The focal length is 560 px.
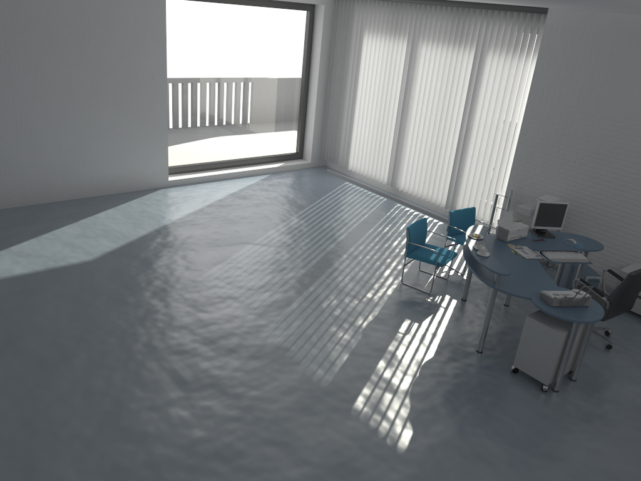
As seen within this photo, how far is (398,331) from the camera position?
18.6 feet

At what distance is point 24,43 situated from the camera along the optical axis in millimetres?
7084

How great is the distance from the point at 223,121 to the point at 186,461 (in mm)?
6953

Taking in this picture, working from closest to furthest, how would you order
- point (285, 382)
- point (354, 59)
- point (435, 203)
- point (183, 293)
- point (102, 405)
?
point (102, 405) < point (285, 382) < point (183, 293) < point (435, 203) < point (354, 59)

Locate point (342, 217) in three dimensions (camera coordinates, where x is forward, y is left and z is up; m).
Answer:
(8.54, -0.33, 0.35)

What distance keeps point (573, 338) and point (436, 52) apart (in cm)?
524

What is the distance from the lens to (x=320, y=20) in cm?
997

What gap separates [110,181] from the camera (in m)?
8.46

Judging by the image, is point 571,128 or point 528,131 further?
point 528,131

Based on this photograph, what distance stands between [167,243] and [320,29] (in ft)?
17.1

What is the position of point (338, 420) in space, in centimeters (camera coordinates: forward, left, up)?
(436, -15, -141)

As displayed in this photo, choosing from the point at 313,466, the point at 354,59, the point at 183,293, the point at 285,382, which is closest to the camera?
the point at 313,466

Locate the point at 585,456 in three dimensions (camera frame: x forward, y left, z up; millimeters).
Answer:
(4243, -2026, -1653)

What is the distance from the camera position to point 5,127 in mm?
7292

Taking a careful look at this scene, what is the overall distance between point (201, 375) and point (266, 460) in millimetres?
1096

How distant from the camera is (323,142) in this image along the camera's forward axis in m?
10.8

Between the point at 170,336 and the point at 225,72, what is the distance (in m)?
5.64

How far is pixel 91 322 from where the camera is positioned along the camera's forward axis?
17.4 ft

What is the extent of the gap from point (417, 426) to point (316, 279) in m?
2.52

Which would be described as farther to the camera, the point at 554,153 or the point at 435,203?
the point at 435,203

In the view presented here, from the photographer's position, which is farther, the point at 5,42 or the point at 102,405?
the point at 5,42

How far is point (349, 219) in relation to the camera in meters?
8.50

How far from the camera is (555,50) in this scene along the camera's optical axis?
7009mm
